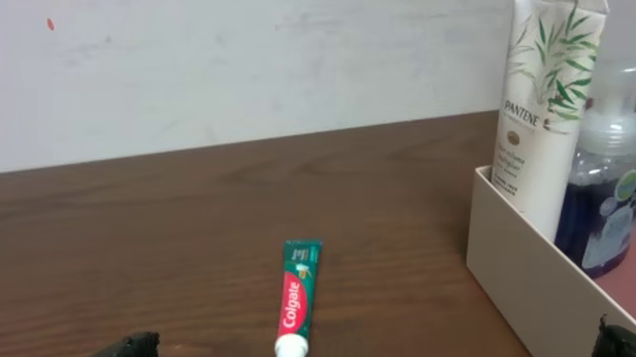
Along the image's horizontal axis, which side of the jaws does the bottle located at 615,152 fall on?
right
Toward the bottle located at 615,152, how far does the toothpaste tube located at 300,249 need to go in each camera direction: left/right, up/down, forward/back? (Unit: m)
right: 0.223, then up: 0.075, then back: 0.086
